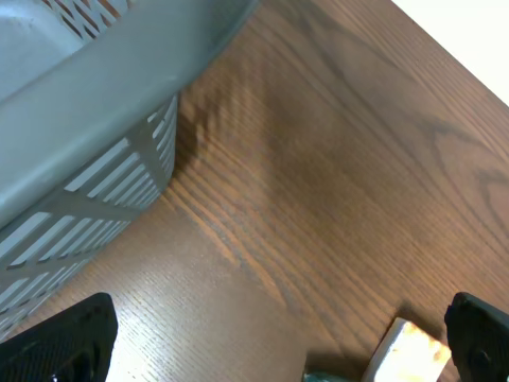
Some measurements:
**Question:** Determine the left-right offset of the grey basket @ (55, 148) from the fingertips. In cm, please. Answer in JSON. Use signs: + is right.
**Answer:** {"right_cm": -5}

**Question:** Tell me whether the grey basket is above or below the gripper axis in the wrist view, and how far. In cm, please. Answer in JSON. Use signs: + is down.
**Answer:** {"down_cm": -5}

